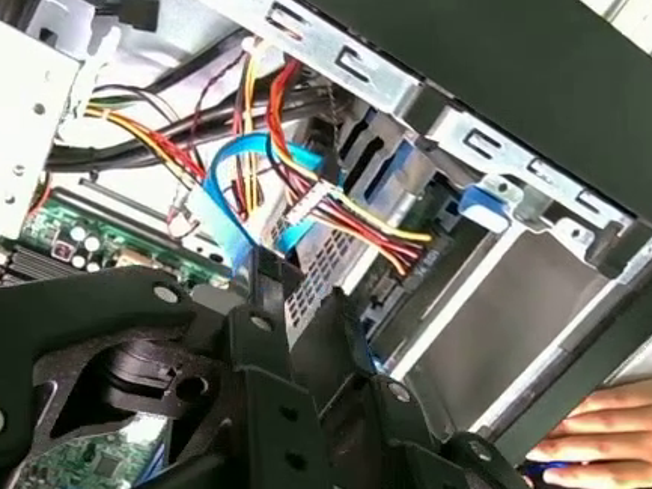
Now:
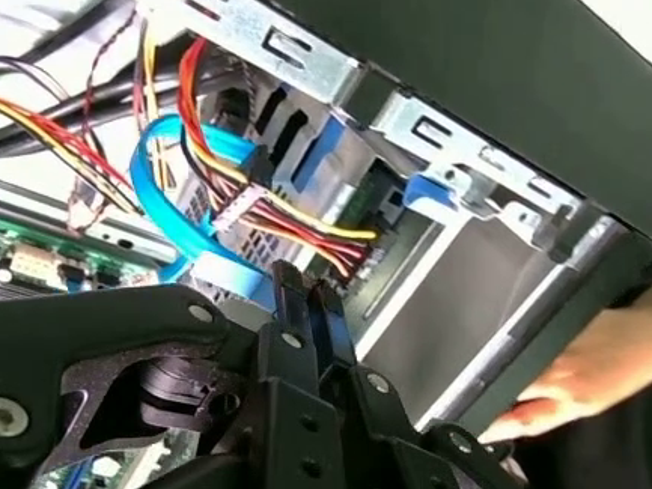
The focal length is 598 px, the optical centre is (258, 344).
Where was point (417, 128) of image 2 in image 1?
[469, 139]
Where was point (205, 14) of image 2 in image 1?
[290, 35]
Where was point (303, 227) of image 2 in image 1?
[367, 227]
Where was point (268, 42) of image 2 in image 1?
[340, 60]
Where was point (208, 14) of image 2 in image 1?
[293, 35]
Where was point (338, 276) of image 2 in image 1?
[396, 275]
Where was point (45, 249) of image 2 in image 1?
[146, 255]
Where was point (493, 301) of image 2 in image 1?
[551, 321]
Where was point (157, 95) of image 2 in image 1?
[253, 119]
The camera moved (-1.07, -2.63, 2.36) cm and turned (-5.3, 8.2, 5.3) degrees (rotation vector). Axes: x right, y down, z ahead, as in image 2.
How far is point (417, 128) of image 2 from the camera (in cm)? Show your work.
Same point in image 1: (469, 139)
Lens distortion: small
Without the rotation = (469, 139) rotated by (5.3, -8.2, -5.3) degrees = (361, 69)
Disparity in y = 69 - 128 = -59 px
Pixels from centre = 69 - 344 = -275 px
Depth = (focal length × move down - pixels from centre × move ahead) / disparity = (598 × (-2.63) - (-275) × 2.36) / (-59) = (-1572.74 - (-649)) / (-59) = -923.74 / (-59) = 15.7 cm
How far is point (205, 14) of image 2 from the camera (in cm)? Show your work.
Same point in image 1: (290, 35)
Lens distortion: small
Without the rotation = (290, 35) rotated by (5.3, -8.2, -5.3) degrees = (170, -39)
Disparity in y = -39 - 14 = -53 px
Pixels from centre = -39 - 344 = -383 px
Depth = (focal length × move down - pixels from centre × move ahead) / disparity = (598 × (-2.63) - (-383) × 2.36) / (-53) = (-1572.74 - (-903.88)) / (-53) = -668.86 / (-53) = 12.6 cm
